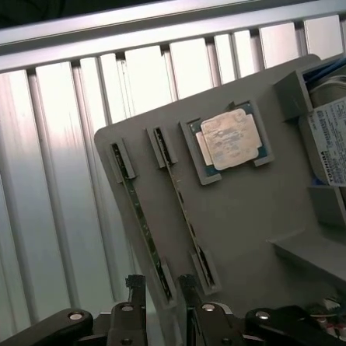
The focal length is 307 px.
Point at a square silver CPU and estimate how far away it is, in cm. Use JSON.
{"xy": [232, 139], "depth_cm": 25.1}
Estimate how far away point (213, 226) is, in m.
0.267
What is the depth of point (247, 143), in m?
0.251
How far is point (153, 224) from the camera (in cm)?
26.7
